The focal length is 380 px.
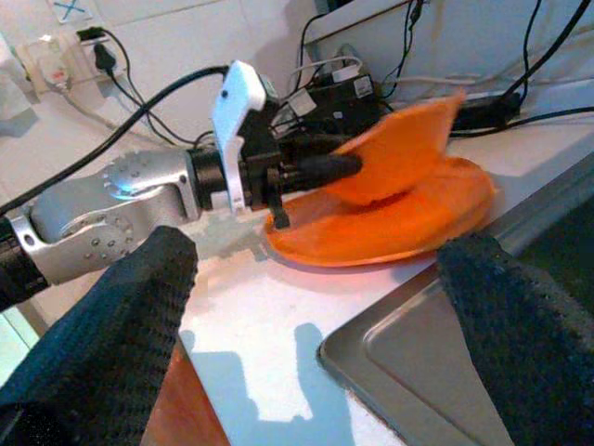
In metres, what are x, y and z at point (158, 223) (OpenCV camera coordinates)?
(-0.104, 0.002, 0.284)

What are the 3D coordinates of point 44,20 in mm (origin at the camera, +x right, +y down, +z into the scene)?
(-417, -334, 617)

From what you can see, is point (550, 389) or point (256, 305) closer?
point (550, 389)

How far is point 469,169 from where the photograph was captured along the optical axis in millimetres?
387

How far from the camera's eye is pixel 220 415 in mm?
235

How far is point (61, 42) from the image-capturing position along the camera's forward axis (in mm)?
628

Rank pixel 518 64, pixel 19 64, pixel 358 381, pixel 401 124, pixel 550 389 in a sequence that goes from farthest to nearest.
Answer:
pixel 19 64
pixel 518 64
pixel 401 124
pixel 358 381
pixel 550 389

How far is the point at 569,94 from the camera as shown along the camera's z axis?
1.535 ft

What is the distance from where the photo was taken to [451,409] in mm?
180

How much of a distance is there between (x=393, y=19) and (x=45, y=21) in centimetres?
59.4

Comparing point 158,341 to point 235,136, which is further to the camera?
point 235,136

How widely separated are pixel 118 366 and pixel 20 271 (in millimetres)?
247

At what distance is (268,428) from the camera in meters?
0.212

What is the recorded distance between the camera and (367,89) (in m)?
0.718

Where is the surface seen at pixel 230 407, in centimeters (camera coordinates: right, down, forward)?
(-4.0, 12.0, 23.7)

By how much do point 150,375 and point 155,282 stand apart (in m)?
0.018

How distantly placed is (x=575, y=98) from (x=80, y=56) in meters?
0.767

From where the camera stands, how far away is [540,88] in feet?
1.614

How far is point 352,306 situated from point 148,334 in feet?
0.742

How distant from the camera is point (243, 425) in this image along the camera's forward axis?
221 mm

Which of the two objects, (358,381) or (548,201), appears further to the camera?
(548,201)

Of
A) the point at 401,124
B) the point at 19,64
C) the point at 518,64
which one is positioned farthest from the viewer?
the point at 19,64

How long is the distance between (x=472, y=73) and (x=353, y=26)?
0.966ft
